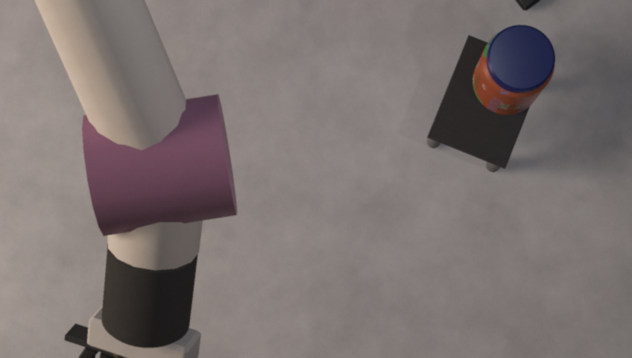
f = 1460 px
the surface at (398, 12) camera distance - 4.9 ft
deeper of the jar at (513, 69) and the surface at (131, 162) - the jar at (513, 69)
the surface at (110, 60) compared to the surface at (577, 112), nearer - the surface at (110, 60)
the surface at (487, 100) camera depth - 4.5 ft
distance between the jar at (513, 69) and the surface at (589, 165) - 0.7 ft
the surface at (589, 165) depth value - 4.9 ft
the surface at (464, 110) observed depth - 4.7 ft
